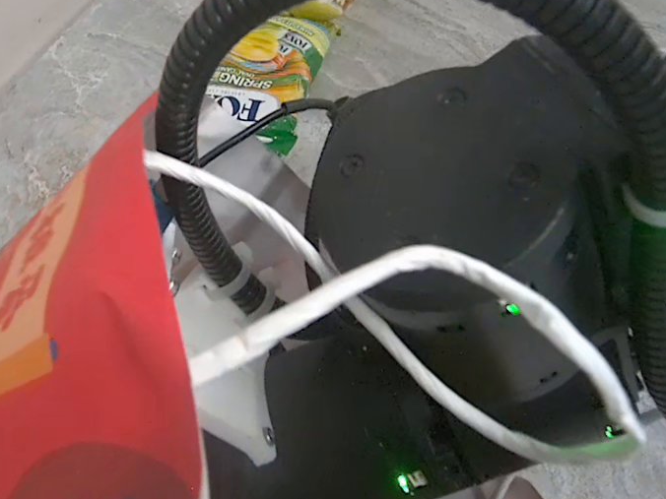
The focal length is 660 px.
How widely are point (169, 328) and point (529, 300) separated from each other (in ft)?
0.263

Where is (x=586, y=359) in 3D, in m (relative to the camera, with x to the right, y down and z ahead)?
(0.048, 0.019, 0.148)

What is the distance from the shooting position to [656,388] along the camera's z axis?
0.531 feet

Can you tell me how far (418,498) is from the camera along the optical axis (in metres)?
0.171

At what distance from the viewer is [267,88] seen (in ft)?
1.750

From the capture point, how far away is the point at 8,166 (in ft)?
1.710

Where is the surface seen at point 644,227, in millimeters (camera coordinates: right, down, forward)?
(58, -5, 143)

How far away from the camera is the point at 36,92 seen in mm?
582

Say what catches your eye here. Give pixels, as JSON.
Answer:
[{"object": "white cord handle", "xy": [410, 280]}]

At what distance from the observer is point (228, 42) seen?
0.111 m

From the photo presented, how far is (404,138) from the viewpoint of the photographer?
0.172 meters

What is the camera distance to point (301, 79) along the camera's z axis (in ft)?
1.777
